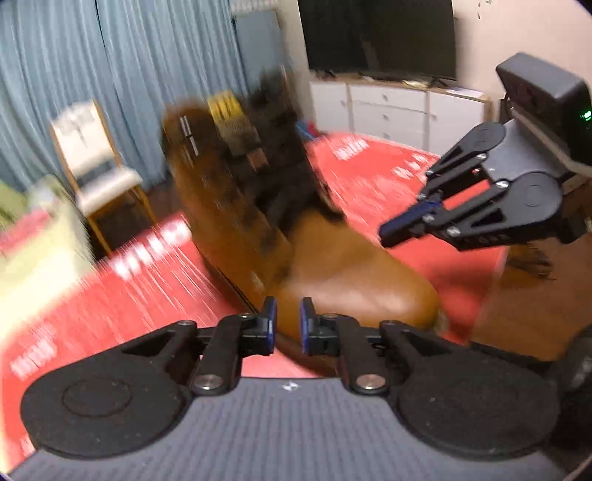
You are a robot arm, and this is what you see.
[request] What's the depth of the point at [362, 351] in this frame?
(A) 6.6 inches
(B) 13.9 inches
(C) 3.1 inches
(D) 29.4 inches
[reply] C
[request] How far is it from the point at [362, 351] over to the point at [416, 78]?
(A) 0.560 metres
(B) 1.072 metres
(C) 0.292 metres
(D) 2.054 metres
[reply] D
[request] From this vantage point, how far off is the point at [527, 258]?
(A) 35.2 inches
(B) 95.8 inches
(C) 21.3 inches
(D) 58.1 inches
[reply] A
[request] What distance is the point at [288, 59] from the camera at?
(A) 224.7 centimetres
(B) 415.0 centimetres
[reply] A
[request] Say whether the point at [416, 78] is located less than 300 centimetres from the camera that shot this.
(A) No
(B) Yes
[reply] B
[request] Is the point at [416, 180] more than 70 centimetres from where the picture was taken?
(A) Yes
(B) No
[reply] B
